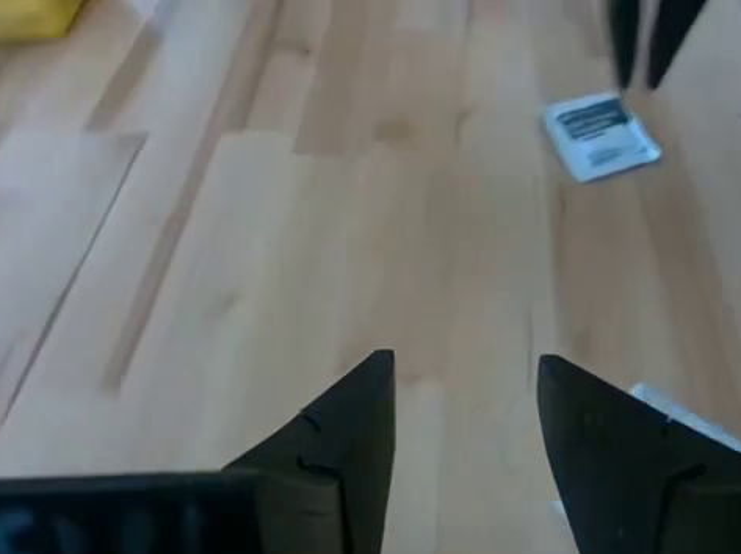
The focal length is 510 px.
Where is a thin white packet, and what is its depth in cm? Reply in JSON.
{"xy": [603, 143], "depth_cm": 26.1}
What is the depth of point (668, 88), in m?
0.28
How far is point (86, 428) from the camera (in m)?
0.20
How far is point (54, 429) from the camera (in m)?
0.20
